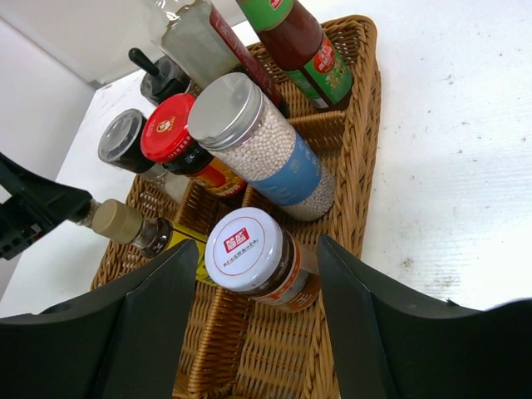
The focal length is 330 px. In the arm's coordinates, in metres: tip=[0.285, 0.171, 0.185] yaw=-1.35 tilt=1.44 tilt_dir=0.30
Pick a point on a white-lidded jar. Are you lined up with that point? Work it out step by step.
White-lidded jar: pixel (255, 259)
Where the gripper would land if lowered vertically: (367, 313)
Offset right in the image ≈ -0.040 m
Offset up in the image ≈ 0.021 m
Image right, in the arm's axes = (cos(yaw), sin(yaw)) = (cos(-1.35), sin(-1.35)) = (0.219, -0.976)
Image up, in the arm's axes = (-sin(yaw), cos(yaw)) = (0.976, 0.219)
Move = offset right × image right + offset up × image up = -0.040 × (0.219, -0.976) + 0.021 × (0.976, 0.219) = (0.012, 0.044) m
New position = tip + move = (0.285, 0.171) + (0.012, 0.044) = (0.297, 0.215) m
Length of the move = √(0.012² + 0.044²) = 0.046 m
Lined up (within 0.02 m)? 0.046 ≥ 0.02, so no
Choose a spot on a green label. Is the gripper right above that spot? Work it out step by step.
Green label: pixel (264, 14)
Where the gripper would land if lowered vertically: (367, 313)
Offset right in the image ≈ 0.001 m
Offset up in the image ≈ 0.204 m
Image right, in the arm's axes = (cos(yaw), sin(yaw)) = (cos(-1.35), sin(-1.35)) = (0.219, -0.976)
Image up, in the arm's axes = (-sin(yaw), cos(yaw)) = (0.976, 0.219)
Move = offset right × image right + offset up × image up = 0.001 × (0.219, -0.976) + 0.204 × (0.976, 0.219) = (0.199, 0.044) m
New position = tip + move = (0.285, 0.171) + (0.199, 0.044) = (0.484, 0.215) m
Length of the move = √(0.199² + 0.044²) = 0.204 m
Lined up (within 0.02 m)? 0.204 ≥ 0.02, so no
